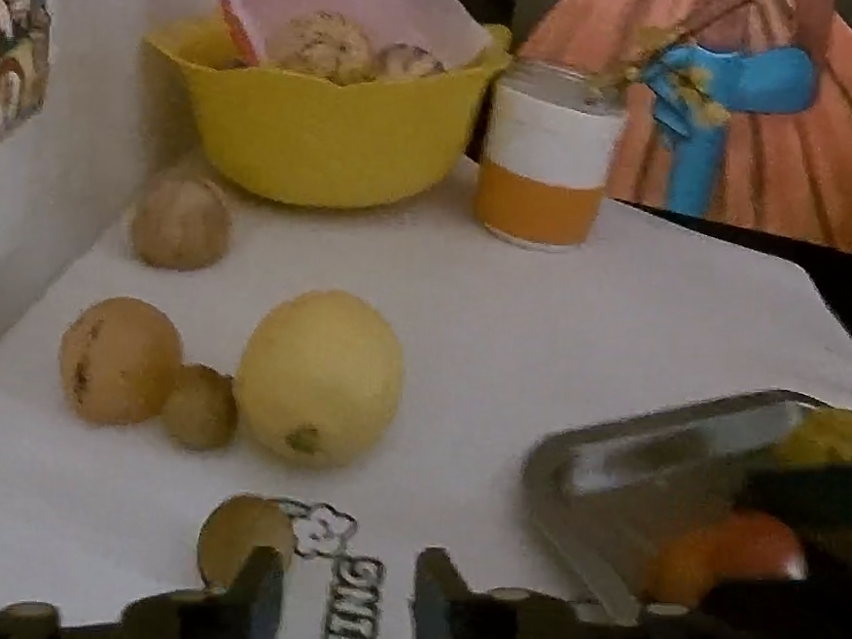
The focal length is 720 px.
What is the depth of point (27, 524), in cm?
20.7
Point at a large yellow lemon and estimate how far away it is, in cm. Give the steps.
Pixel: (317, 388)
Edge pixels: (277, 454), (365, 302)
Size in pixels = sqrt((365 - 277)^2 + (454 - 302)^2) = 176 px
True size: about 5.8 cm
Depth = focal length * true size / size in pixels = 720 * 5.8 / 176 = 23.7 cm
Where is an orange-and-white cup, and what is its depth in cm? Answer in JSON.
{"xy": [554, 138], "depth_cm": 38.1}
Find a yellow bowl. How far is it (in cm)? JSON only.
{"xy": [295, 138], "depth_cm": 36.1}
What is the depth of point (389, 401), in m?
0.24
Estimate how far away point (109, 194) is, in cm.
37.1
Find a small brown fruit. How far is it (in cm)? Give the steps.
Pixel: (123, 353)
Edge pixels: (120, 298), (120, 424)
Size in pixels = 424 - 298 = 126 px
True size: about 4.5 cm
Depth = focal length * true size / size in pixels = 720 * 4.5 / 126 = 25.7 cm
